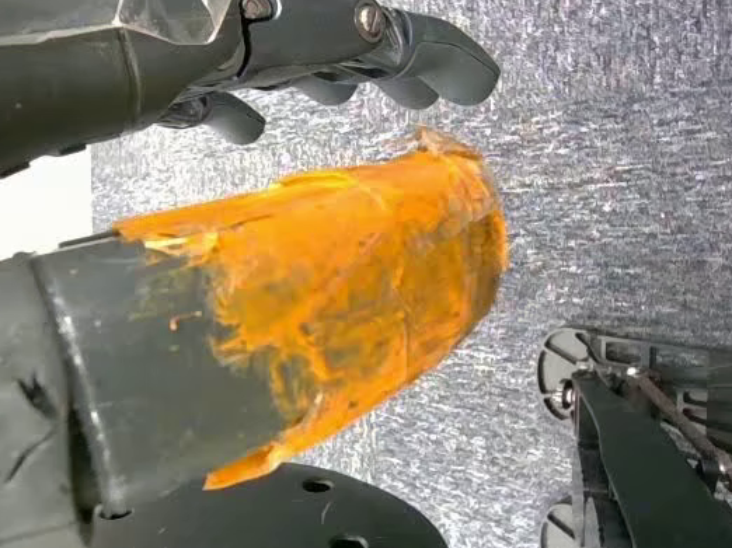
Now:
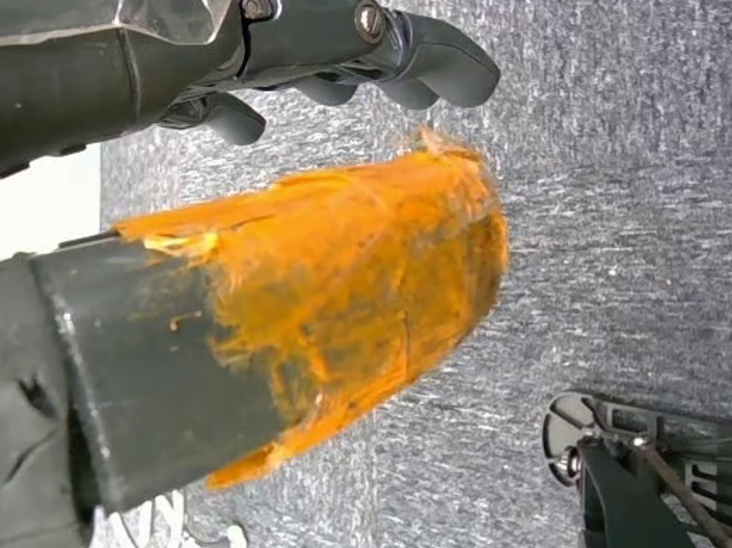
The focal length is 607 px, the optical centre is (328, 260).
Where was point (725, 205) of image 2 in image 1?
[720, 135]
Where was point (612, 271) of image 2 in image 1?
[606, 207]
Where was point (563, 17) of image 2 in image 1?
out of view
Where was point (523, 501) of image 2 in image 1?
[519, 436]
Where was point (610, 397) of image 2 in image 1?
[604, 331]
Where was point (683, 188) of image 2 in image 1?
[678, 120]
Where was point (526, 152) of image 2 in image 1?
[520, 90]
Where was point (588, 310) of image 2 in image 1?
[582, 247]
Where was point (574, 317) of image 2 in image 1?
[568, 254]
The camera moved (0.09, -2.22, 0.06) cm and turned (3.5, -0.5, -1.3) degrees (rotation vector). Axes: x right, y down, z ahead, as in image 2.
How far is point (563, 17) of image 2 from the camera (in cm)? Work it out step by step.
In image 1: out of view, so can't triangulate
Depth ≈ 66.9 cm
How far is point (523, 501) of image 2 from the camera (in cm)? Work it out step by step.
In image 1: (519, 436)
Lens distortion: small
With the camera's turn undone = (519, 436) rotated by (-3.5, 0.5, 1.3) degrees = (524, 482)
Shift in y = 482 − 501 = -19 px
Pixels from centre = 482 − 260 = 222 px
Depth = (focal length × move down − pixels from centre × move ahead) / shift = (607 × (-2.22) − 222 × 0.06) / (-19) = (-1347.54 − 13.32) / (-19) = -1360.86 / (-19) = 71.6 cm
